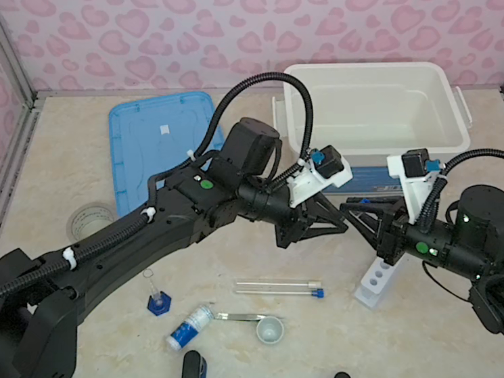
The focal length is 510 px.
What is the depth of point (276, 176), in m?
0.652
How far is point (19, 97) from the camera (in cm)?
123.4
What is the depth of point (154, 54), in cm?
117.9
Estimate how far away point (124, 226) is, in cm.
52.9
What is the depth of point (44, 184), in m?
1.068
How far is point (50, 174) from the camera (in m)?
1.078
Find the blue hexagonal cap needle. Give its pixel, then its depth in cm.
(157, 303), 88.9 cm
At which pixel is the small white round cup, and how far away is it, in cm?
(270, 330), 85.5 cm
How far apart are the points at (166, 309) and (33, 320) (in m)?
0.479
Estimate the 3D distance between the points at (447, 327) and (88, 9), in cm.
93.7
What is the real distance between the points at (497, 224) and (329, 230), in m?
0.237
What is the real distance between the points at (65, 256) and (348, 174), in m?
0.370
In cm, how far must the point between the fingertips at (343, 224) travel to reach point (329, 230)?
2.7
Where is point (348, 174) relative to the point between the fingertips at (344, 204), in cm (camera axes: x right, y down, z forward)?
-0.6, -4.8, -6.4
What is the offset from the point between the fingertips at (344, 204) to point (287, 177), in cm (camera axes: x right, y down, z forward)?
-9.0, -4.6, -8.3
